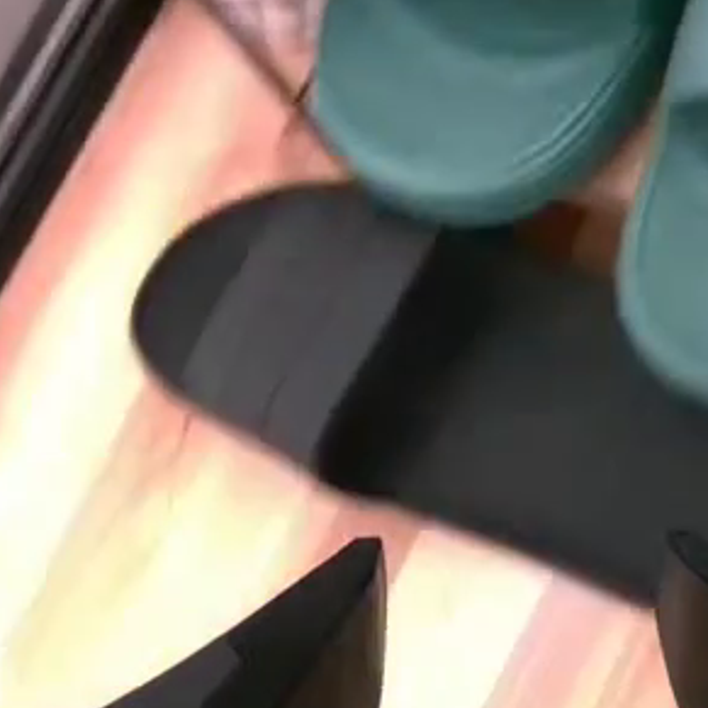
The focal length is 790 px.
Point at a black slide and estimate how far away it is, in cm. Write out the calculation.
Location: (412, 354)
Opposite edges: (457, 526), (555, 266)
Size in pixels = √((555 - 457)² + (526 - 266)²) = 278 px
True size ≈ 8.1 cm
Depth = focal length · true size / size in pixels = 790 · 8.1 / 278 = 23.0 cm
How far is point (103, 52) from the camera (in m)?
0.34
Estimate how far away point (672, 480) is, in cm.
20.7
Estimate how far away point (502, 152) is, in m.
0.19
